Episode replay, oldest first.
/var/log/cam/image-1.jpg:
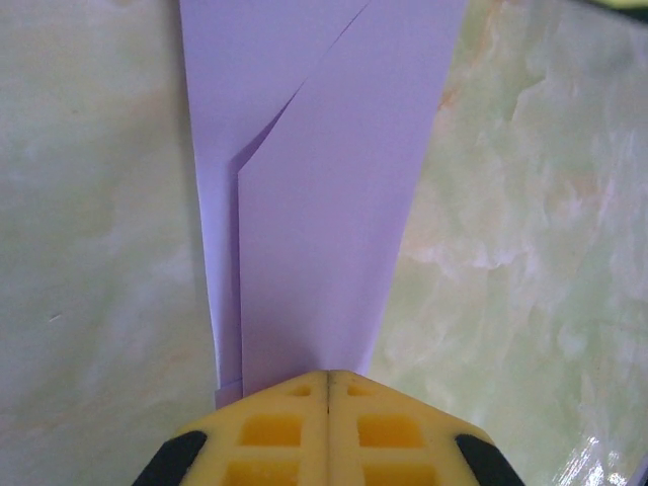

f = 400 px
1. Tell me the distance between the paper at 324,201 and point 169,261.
Roughly 3.7 centimeters
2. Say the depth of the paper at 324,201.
Roughly 9.3 centimeters
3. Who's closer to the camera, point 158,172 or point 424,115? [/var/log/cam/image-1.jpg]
Point 158,172
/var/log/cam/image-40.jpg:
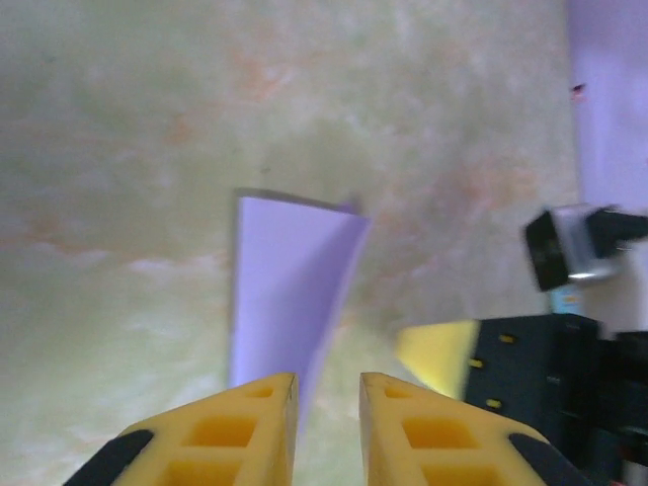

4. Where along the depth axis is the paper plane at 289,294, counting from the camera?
Roughly 19.8 centimeters
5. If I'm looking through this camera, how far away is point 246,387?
Roughly 8.1 centimeters
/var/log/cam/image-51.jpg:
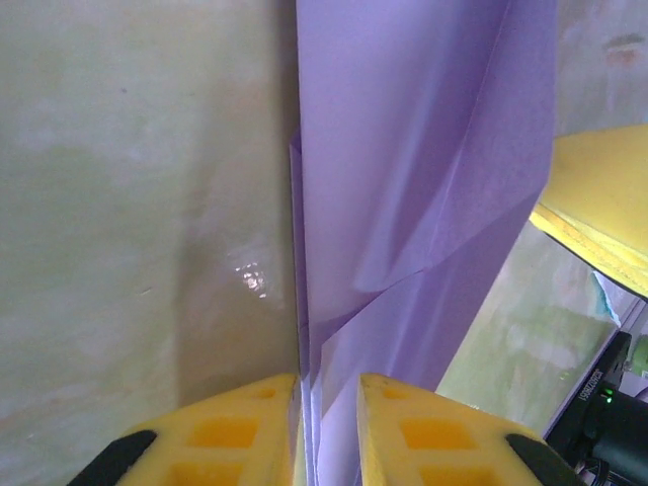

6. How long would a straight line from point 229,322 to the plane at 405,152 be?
Roughly 6.1 centimeters
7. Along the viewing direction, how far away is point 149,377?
Roughly 7.1 centimeters
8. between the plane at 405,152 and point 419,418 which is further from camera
The plane at 405,152
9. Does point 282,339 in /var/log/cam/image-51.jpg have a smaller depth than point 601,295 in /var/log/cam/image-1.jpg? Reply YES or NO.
YES
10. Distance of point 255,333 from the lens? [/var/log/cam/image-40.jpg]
Roughly 18.3 centimeters
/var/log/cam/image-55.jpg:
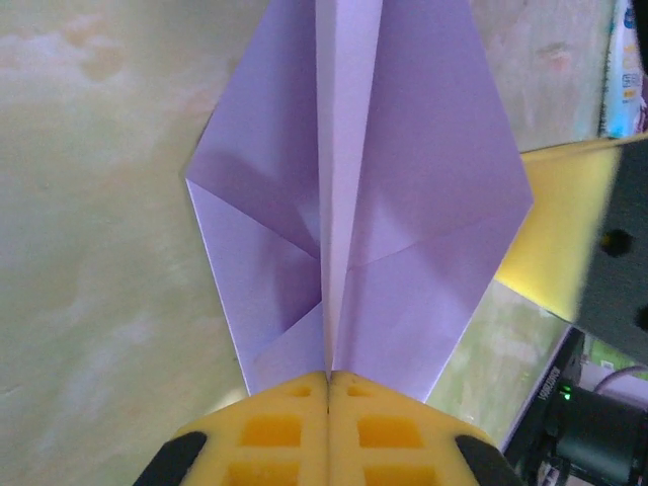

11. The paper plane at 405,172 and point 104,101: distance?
Roughly 5.8 centimeters
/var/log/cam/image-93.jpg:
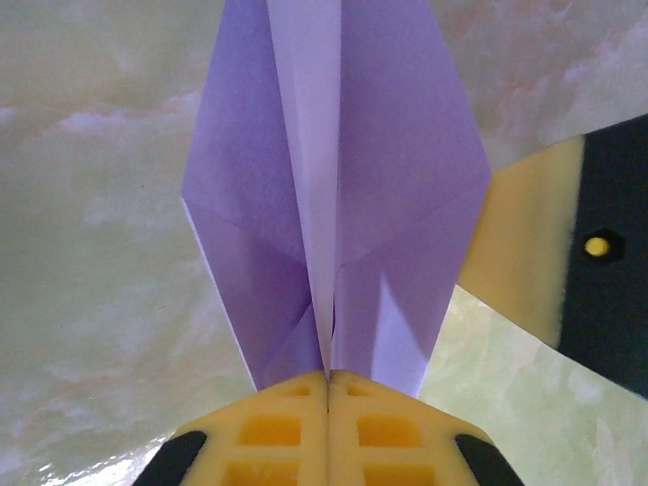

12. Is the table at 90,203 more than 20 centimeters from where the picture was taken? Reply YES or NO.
NO
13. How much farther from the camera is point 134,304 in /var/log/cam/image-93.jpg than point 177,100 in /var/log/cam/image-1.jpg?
2.8 centimeters
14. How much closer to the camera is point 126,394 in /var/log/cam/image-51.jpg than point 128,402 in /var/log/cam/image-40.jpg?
7.6 centimeters
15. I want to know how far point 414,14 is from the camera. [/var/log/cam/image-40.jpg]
Roughly 29.1 centimeters
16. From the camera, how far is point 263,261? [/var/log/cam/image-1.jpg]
Roughly 8.5 centimeters
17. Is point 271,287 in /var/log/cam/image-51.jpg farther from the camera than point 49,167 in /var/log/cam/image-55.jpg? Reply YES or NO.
YES
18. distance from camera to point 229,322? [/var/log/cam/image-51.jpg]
Roughly 8.0 centimeters
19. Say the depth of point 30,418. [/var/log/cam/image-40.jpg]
Roughly 12.5 centimeters
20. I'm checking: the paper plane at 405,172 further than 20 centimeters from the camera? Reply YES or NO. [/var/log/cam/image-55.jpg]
NO
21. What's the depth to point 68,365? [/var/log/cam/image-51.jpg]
Roughly 6.2 centimeters
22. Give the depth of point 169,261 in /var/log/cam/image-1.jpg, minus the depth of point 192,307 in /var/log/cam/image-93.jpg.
-3.2 centimeters
